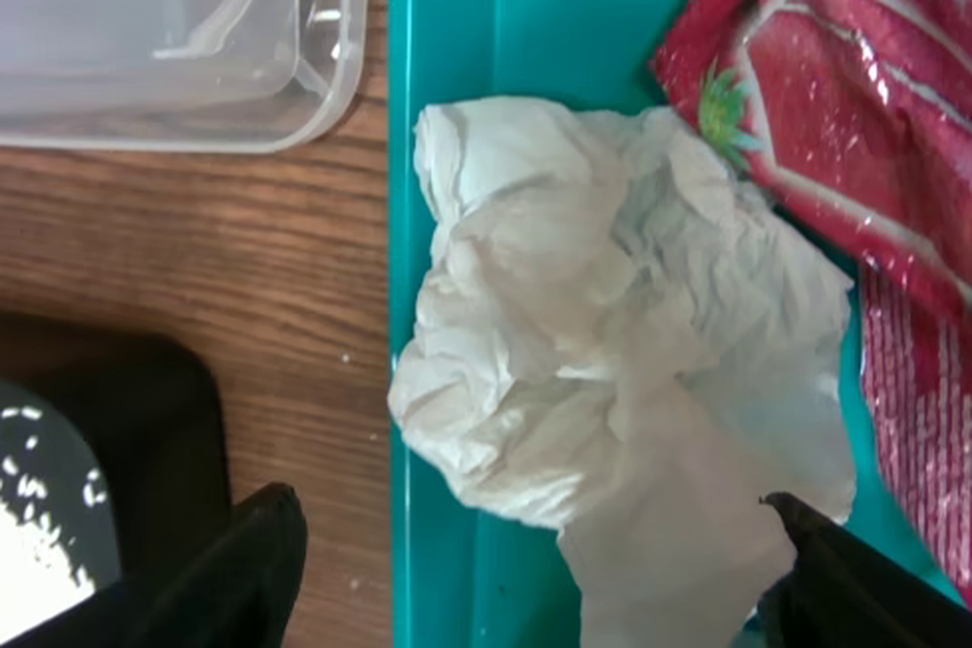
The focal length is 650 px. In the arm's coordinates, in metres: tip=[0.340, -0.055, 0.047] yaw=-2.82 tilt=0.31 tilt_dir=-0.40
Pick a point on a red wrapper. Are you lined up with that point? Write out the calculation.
Red wrapper: at (843, 62)
Where the gripper would land: (540, 481)
Gap right in the picture ≈ 0.042 m
Gap up in the picture ≈ 0.066 m
Picture right, in the arm's axes = (cos(yaw), sin(yaw)) = (cos(-2.82), sin(-2.82)) = (-0.949, -0.316)
Picture up, in the arm's axes = (-sin(yaw), cos(yaw)) = (0.316, -0.949)
Move = gap right × picture right + gap up × picture up = 0.042 × (-0.949, -0.316) + 0.066 × (0.316, -0.949) = (-0.019, -0.076) m
Target = tip + move = (0.340, -0.055) + (-0.019, -0.076) = (0.321, -0.131) m
Distance to move = √((-0.019)² + (-0.076)²) = 0.078 m
Lined up (within 0.02 m)? 0.078 ≥ 0.02, so no
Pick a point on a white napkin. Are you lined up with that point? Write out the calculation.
White napkin: at (615, 396)
Where the gripper would land: (540, 481)
Gap right in the picture ≈ 0.011 m
Gap up in the picture ≈ 0.014 m
Picture right, in the arm's axes = (cos(yaw), sin(yaw)) = (cos(-2.82), sin(-2.82)) = (-0.949, -0.316)
Picture up, in the arm's axes = (-sin(yaw), cos(yaw)) = (0.316, -0.949)
Move = gap right × picture right + gap up × picture up = 0.011 × (-0.949, -0.316) + 0.014 × (0.316, -0.949) = (-0.006, -0.017) m
Target = tip + move = (0.340, -0.055) + (-0.006, -0.017) = (0.334, -0.072) m
Distance to move = √((-0.006)² + (-0.017)²) = 0.018 m
Lined up (within 0.02 m)? 0.018 < 0.02, so yes
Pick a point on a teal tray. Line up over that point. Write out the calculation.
Teal tray: at (531, 14)
Where the gripper would land: (540, 481)
Gap right in the picture ≈ -0.011 m
Gap up in the picture ≈ 0.077 m
Picture right, in the arm's axes = (cos(yaw), sin(yaw)) = (cos(-2.82), sin(-2.82)) = (-0.949, -0.316)
Picture up, in the arm's axes = (-sin(yaw), cos(yaw)) = (0.316, -0.949)
Move = gap right × picture right + gap up × picture up = -0.011 × (-0.949, -0.316) + 0.077 × (0.316, -0.949) = (0.035, -0.070) m
Target = tip + move = (0.340, -0.055) + (0.035, -0.070) = (0.375, -0.125) m
Distance to move = √(0.035² + (-0.070)²) = 0.078 m
Already lined up (within 0.02 m)? 0.078 ≥ 0.02, so no
